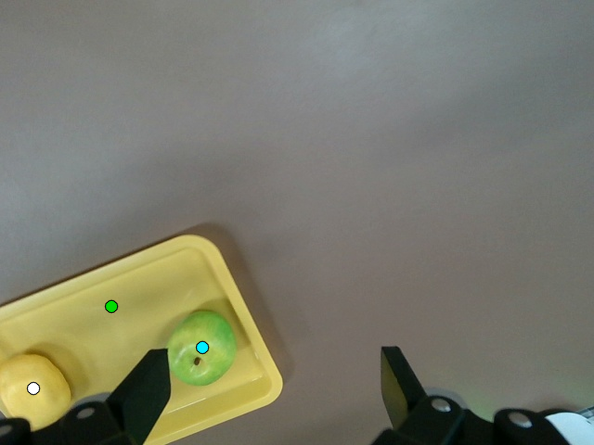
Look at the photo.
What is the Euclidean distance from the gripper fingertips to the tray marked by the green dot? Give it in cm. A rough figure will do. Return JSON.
{"answer_cm": 36}

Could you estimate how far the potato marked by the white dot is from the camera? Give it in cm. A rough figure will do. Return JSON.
{"answer_cm": 41}

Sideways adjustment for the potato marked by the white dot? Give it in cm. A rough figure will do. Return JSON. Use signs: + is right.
{"right_cm": -30}

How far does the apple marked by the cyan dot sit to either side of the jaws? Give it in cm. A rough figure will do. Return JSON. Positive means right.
{"right_cm": -10}

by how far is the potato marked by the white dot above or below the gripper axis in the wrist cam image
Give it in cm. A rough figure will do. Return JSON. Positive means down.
{"down_cm": 16}

